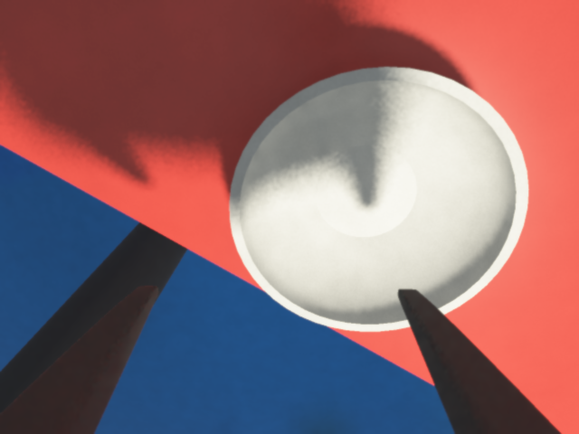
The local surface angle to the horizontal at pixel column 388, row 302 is 52 deg.
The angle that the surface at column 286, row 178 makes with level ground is 34 deg.
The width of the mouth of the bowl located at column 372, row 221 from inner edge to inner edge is 4 inches.
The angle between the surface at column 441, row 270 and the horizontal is 45 deg.
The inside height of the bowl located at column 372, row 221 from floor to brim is 1 inch.
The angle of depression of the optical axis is 63 deg.
